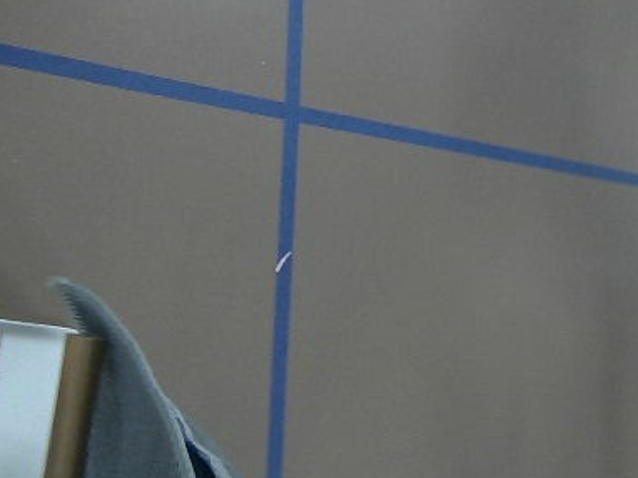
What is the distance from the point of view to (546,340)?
0.566 meters

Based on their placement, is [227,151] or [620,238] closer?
[227,151]

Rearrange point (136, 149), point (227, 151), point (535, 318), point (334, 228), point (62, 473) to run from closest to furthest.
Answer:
point (62, 473), point (136, 149), point (227, 151), point (334, 228), point (535, 318)

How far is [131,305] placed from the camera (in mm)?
403

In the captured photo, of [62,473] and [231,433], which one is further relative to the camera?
[231,433]

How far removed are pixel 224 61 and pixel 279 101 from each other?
40mm

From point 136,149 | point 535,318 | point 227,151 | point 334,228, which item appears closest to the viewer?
point 136,149

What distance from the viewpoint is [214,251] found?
42.9 centimetres

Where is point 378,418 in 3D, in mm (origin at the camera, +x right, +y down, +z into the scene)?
(37, 112, 484)

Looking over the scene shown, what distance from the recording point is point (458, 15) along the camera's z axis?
531mm

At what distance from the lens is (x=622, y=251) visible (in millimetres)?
614

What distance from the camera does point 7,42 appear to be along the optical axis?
14.79 inches

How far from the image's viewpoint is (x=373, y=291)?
0.485m

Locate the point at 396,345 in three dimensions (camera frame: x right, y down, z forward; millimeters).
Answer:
(49, 68, 493)

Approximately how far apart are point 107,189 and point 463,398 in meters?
0.273

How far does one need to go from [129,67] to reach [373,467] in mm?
276

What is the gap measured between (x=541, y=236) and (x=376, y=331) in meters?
0.161

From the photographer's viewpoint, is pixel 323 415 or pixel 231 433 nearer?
pixel 231 433

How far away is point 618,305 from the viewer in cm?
61.0

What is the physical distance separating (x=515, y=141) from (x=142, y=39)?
0.276 meters

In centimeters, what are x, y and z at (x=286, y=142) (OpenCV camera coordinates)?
(-1.9, -5.6, 45.6)

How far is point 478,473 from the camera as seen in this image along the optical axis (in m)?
0.526

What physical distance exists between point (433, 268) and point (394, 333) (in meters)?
0.052
